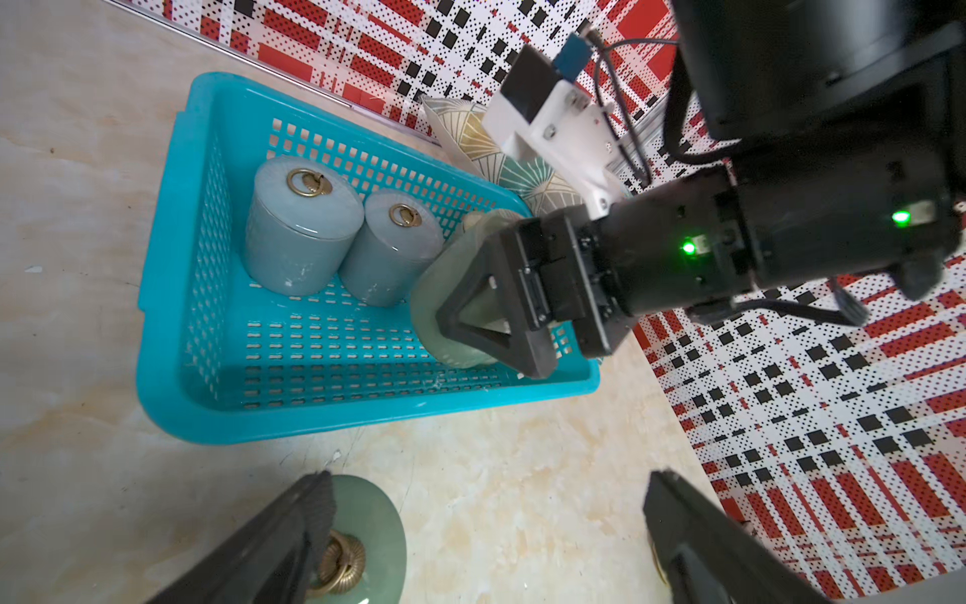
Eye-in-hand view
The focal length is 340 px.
[request] If I wanted my jaws lined up with the turquoise basket at pixel (256,363), how far would I slide sideways? A rough figure will do. Reply in plain English.
[reply] Around 18cm left.
[request] how far do I still have to push forward to be even with the turquoise basket at pixel (256,363)
A rough figure will do. Reply in plain English.
[reply] Still 15cm.
